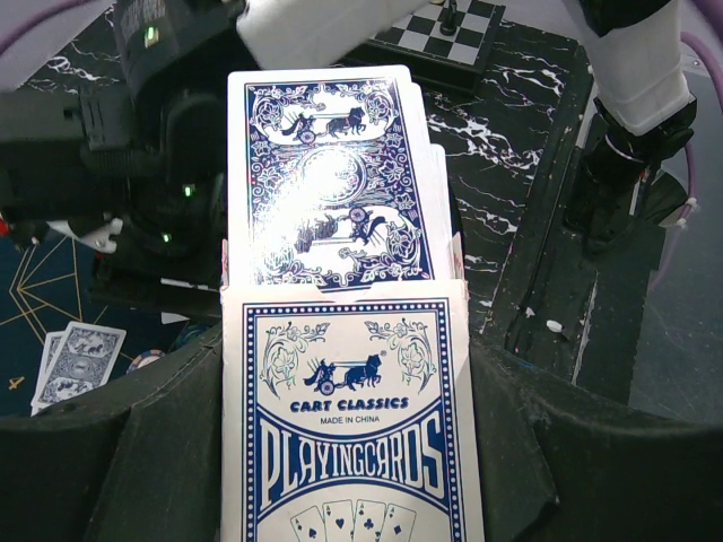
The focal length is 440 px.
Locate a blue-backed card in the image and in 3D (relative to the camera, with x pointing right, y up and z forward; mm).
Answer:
[328, 181], at (-8, 29, 137)

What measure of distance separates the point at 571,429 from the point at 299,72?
0.451 feet

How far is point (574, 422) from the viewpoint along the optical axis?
6.7 centimetres

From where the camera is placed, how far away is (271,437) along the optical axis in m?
0.109

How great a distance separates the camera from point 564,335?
467 mm

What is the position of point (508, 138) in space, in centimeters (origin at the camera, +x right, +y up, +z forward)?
(20.8, 18.2, 58.7)

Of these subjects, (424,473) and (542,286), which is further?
(542,286)

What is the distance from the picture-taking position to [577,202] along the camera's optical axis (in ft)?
1.755

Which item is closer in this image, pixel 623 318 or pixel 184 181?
pixel 184 181

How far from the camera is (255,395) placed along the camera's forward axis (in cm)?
11.1

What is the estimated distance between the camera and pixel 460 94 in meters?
0.621

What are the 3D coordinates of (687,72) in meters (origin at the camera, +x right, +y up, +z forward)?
(0.498, 0.300, 0.651)

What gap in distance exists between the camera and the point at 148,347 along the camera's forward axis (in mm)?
448

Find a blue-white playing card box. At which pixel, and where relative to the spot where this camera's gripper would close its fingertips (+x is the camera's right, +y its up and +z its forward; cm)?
[345, 428], offset (0.0, -2.0, -3.9)

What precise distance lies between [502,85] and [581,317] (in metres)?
0.356

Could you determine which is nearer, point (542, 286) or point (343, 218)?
point (343, 218)

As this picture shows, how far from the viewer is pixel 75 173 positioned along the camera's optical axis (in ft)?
0.773

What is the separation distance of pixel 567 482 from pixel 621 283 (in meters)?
0.505

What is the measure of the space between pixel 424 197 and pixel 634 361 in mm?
432
